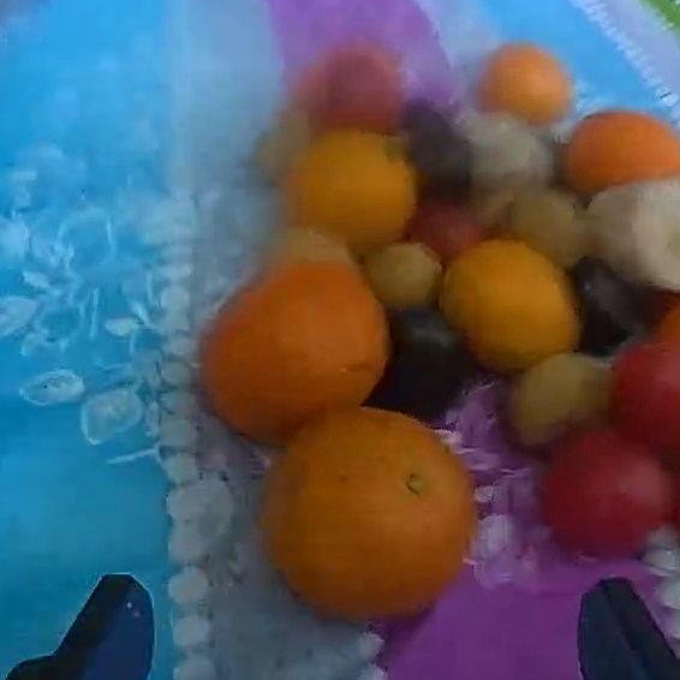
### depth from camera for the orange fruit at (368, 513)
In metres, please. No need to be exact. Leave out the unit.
0.13

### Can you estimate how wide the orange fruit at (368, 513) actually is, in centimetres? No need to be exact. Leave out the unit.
4

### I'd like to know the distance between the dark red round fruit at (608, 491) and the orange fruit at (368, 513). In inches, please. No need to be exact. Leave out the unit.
2

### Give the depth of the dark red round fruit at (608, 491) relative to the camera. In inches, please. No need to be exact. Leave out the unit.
6

